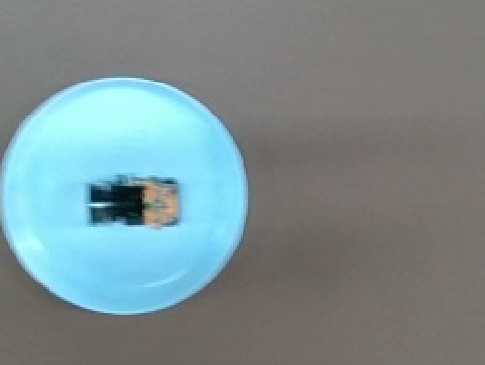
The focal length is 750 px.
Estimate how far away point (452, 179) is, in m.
0.606
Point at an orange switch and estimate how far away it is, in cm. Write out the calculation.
Pixel: (136, 202)
Opposite edges: (90, 202), (179, 202)
Apparent size = 179 - 90 = 89 px
Actual size ≈ 7.1 cm
Depth = focal length * actual size / apparent size = 750 * 7.1 / 89 = 59.8 cm
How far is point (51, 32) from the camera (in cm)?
56.1
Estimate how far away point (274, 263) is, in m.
0.609
